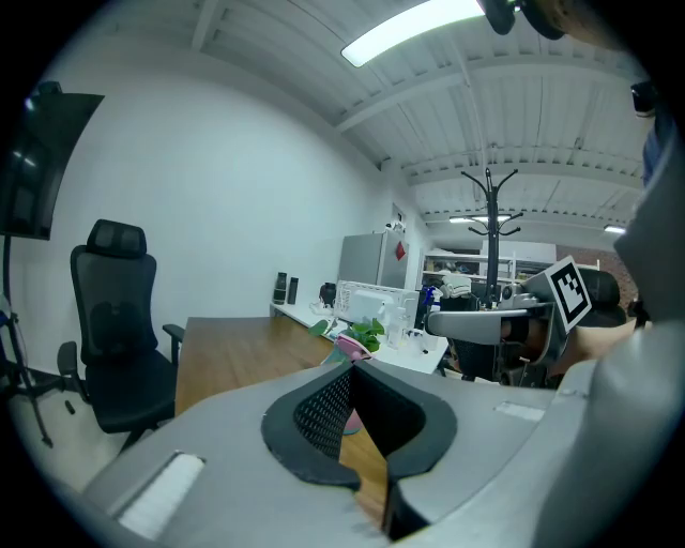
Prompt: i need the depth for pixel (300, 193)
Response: 1.25 m

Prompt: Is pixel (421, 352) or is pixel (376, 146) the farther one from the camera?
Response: Pixel (376, 146)

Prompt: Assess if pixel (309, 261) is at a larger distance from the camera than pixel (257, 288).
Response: Yes

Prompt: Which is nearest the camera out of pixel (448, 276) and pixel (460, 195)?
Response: Pixel (448, 276)

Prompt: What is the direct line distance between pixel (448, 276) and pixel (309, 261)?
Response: 1.32 m

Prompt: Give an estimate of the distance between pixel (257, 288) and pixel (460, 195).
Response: 3.35 m

